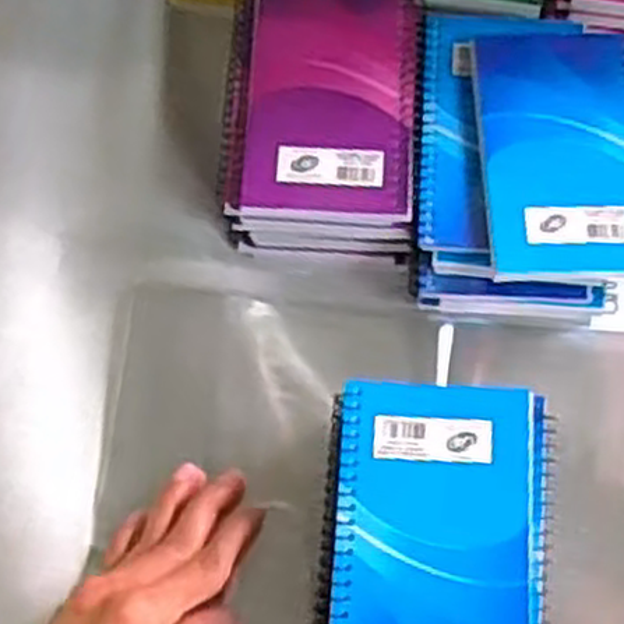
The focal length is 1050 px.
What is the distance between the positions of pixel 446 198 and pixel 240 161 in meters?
0.102

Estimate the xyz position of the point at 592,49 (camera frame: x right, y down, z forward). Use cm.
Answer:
(14.5, -13.5, 54.8)

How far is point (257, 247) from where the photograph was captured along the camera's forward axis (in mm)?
554

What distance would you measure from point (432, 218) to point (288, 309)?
0.283 ft

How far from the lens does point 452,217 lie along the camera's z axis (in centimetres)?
51.5

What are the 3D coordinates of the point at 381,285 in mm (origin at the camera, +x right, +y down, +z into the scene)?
(36, -14, 545)

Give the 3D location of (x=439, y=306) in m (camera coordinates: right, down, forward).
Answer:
(0.062, -0.003, 0.517)

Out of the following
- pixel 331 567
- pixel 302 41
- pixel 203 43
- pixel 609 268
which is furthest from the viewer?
pixel 203 43

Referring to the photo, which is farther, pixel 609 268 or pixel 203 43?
pixel 203 43

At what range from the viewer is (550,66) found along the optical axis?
0.542 m

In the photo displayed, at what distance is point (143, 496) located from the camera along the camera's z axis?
1.643ft

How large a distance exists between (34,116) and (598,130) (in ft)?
1.001

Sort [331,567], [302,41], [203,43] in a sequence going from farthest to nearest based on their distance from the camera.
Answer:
[203,43]
[302,41]
[331,567]

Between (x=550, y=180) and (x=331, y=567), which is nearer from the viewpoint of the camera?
(x=331, y=567)

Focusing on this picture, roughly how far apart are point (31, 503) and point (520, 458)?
23.1 centimetres

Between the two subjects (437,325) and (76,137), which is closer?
(437,325)

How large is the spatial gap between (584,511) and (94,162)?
316 mm

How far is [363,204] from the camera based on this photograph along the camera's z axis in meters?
0.518

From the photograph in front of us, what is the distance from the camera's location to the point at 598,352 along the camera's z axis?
0.518m

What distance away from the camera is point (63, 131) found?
1.935 ft

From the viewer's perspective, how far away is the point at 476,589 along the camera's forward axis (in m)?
0.426

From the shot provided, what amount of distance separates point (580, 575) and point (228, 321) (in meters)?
0.212

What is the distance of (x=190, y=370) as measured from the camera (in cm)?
52.4
